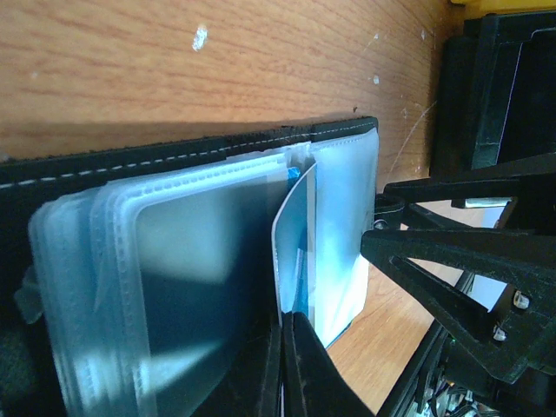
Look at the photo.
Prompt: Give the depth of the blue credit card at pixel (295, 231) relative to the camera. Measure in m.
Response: 0.107

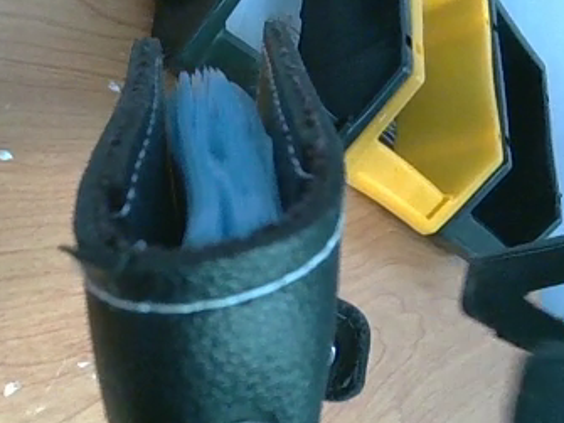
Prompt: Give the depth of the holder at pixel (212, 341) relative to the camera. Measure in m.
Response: 0.045

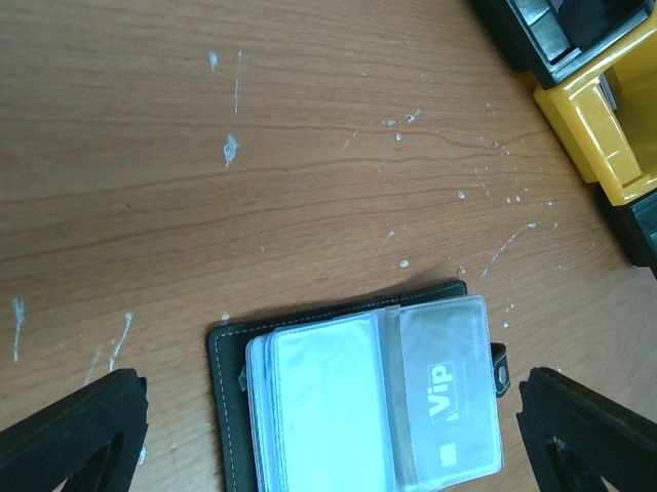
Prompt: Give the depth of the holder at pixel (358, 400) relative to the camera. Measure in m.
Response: 0.179

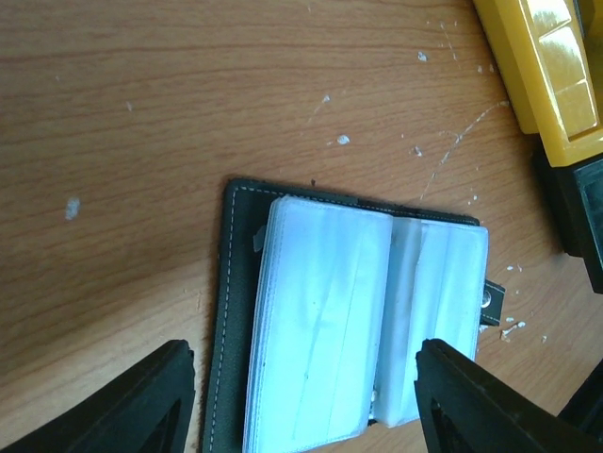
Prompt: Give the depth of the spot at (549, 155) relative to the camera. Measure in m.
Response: 0.210

